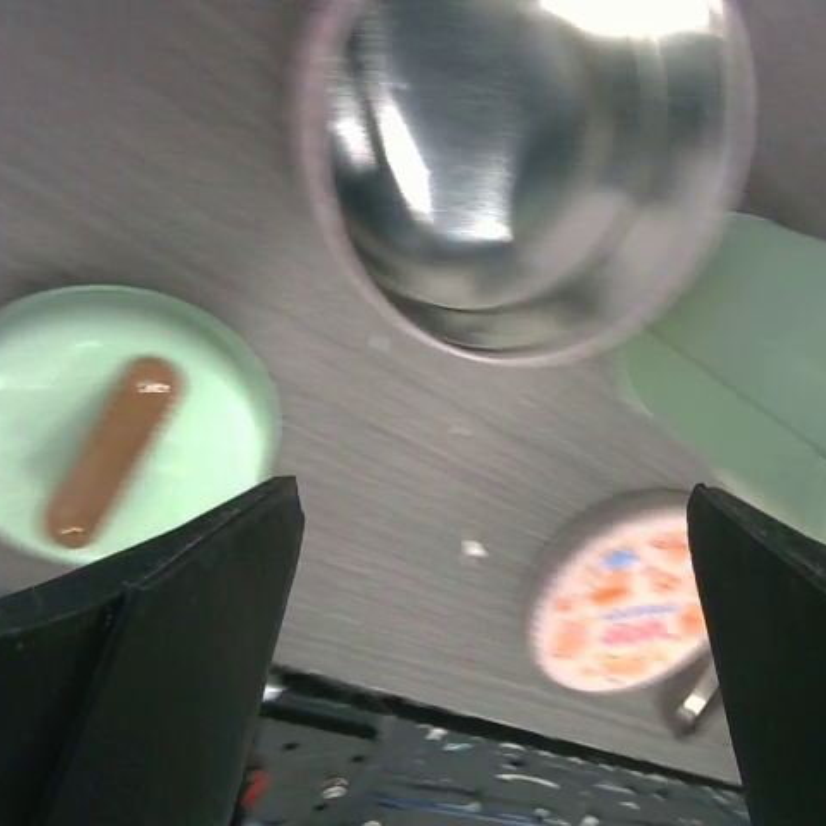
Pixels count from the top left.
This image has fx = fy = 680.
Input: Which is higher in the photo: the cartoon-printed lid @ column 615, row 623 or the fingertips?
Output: the fingertips
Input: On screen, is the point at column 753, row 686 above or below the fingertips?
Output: below
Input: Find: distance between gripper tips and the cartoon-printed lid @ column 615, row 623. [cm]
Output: 25.8
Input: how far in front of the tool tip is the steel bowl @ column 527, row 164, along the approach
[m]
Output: 0.160
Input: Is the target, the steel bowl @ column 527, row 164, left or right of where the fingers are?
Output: right
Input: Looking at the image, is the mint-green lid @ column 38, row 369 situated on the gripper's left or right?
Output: left
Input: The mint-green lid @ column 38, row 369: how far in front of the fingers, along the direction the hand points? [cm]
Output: 6.6
